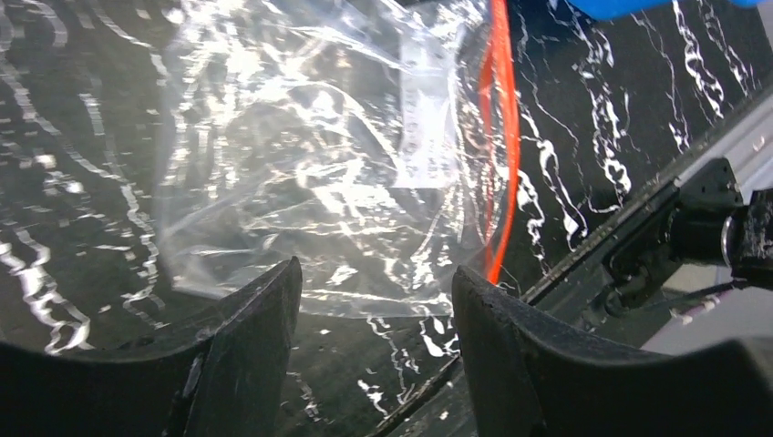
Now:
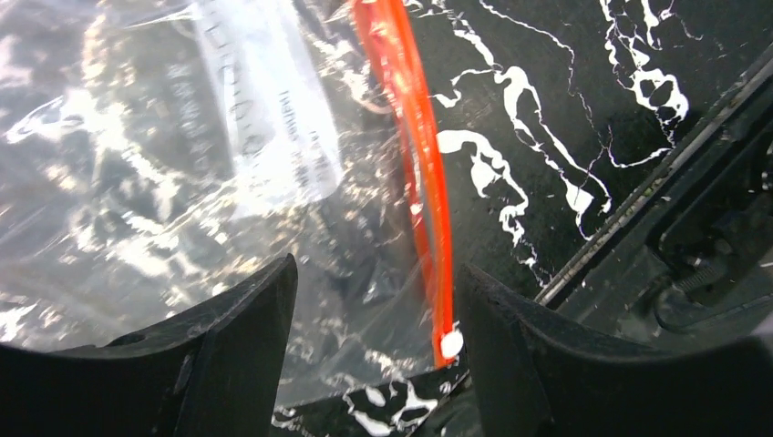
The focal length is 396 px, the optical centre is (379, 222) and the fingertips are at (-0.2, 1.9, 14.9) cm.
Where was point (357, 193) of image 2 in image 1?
[458, 191]
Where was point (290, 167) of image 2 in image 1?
[426, 165]
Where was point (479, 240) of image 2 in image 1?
[514, 236]
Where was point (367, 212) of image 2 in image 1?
[460, 203]
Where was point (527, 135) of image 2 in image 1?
[549, 180]
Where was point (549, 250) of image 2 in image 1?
[551, 252]
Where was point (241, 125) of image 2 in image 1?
[408, 135]
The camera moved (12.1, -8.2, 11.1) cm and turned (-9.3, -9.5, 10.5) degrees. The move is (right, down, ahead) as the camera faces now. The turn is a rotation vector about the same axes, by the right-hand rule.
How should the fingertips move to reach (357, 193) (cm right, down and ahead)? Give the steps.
In image 1: (458, 191)
Lens distortion: small
With the camera's turn undone = (458, 191) rotated by (9.3, 9.5, -10.5) degrees = (519, 100)
Disparity in x = 519 - 357 = 162 px
Pixels from centre = 519 - 379 = 140 px
Depth = (focal length × move right - pixels from centre × move ahead) / disparity = (396 × 12.1 - 140 × 11.1) / 162 = (4791.6 - 1554) / 162 = 3237.6 / 162 = 20.0 cm
Right of the camera = (x - centre x) × depth / focal length = (357 - 379) × 20.0 / 396 = -1.1 cm
Down from the camera = (y - centre y) × depth / focal length = (193 - 222) × 20.0 / 396 = -1.5 cm
Offset = (right, down, depth) - fingertips = (-1.1, -1.5, 20.0) - (-0.2, 1.9, 14.9) = (-0.9, -3.4, 5.1) cm
Between the fingers? no
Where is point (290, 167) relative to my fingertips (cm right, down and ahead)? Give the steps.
In image 1: (426, 165)
Lens distortion: small
With the camera's turn undone = (426, 165) rotated by (9.3, 9.5, -10.5) degrees = (479, 80)
Disparity in x = 479 - 290 = 189 px
Pixels from centre = 479 - 379 = 100 px
Depth = (focal length × move right - pixels from centre × move ahead) / disparity = (396 × 12.1 - 100 × 11.1) / 189 = (4791.6 - 1110) / 189 = 3681.6 / 189 = 19.5 cm
Right of the camera = (x - centre x) × depth / focal length = (290 - 379) × 19.5 / 396 = -4.4 cm
Down from the camera = (y - centre y) × depth / focal length = (167 - 222) × 19.5 / 396 = -2.7 cm
Offset = (right, down, depth) - fingertips = (-4.4, -2.7, 19.5) - (-0.2, 1.9, 14.9) = (-4.2, -4.6, 4.6) cm
Between the fingers? no
